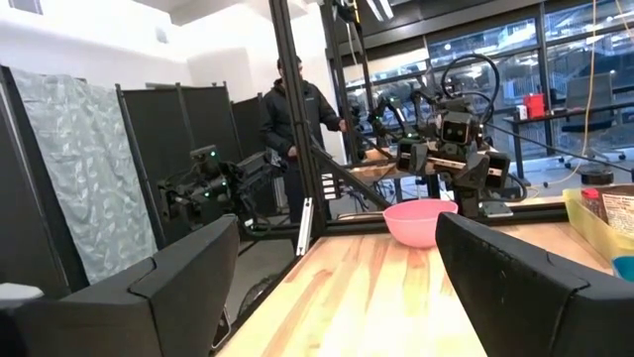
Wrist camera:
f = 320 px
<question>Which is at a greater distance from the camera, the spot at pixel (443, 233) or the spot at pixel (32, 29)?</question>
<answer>the spot at pixel (32, 29)</answer>
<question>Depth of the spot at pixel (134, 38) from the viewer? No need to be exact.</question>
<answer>338 cm</answer>
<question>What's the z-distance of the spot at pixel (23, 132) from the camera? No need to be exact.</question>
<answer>197 cm</answer>
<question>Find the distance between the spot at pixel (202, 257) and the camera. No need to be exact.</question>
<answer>8 cm</answer>
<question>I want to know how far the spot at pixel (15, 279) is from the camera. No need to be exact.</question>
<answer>183 cm</answer>
